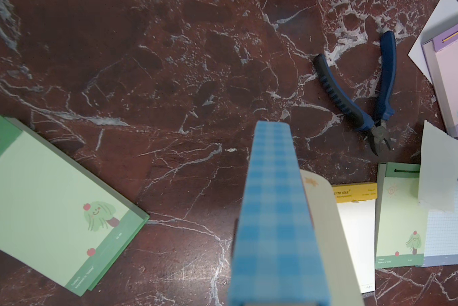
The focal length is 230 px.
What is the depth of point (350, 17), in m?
0.298
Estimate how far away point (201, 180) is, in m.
0.259
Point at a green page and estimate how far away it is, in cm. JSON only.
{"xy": [401, 220], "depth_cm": 32.8}
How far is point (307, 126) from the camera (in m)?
0.291
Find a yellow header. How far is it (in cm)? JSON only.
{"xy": [350, 192], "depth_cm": 29.8}
